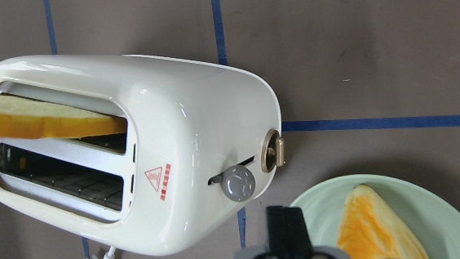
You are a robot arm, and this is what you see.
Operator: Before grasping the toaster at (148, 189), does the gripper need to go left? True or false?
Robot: true
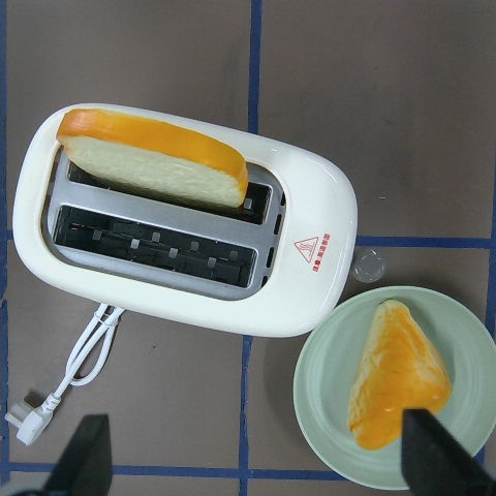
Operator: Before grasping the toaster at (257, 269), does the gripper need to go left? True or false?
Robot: false
